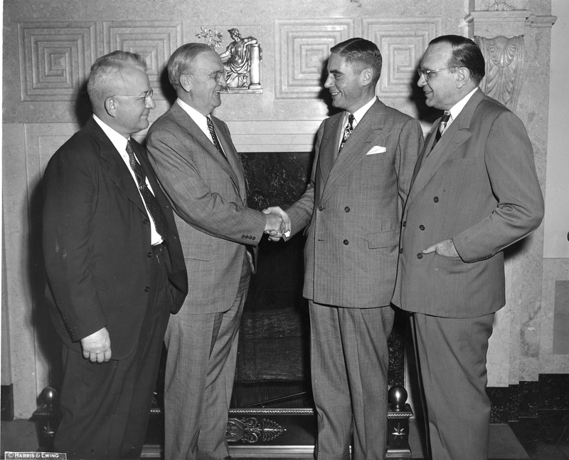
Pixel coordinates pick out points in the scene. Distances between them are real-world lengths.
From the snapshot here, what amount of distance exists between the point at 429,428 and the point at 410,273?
0.68 meters

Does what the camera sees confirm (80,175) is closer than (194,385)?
Yes

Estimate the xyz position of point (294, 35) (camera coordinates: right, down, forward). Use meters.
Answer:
(0.06, -1.10, 3.24)

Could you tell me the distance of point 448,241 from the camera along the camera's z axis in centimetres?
229

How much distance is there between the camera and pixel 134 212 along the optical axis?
2254 mm

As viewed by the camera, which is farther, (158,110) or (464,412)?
(158,110)

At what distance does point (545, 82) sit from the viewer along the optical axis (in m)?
3.23

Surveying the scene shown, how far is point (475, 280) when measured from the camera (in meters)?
2.31

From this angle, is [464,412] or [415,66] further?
[415,66]

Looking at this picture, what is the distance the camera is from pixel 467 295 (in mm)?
2307

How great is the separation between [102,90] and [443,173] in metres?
1.40

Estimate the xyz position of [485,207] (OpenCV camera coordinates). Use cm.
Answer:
(80, -9, 229)

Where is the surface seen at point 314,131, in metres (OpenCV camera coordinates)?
(0.17, -0.58, 3.35)

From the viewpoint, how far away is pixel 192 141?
8.42 ft

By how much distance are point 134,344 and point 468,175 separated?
149 centimetres

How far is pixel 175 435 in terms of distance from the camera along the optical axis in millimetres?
2639

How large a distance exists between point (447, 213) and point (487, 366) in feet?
4.69

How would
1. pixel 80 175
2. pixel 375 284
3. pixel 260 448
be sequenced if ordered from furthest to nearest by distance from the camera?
pixel 260 448, pixel 375 284, pixel 80 175

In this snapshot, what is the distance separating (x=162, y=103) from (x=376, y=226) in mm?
1509

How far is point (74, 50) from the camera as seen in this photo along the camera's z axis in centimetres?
326

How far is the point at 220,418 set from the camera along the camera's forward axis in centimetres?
277

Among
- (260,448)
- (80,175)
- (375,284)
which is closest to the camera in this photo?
(80,175)

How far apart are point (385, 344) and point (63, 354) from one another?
140 centimetres
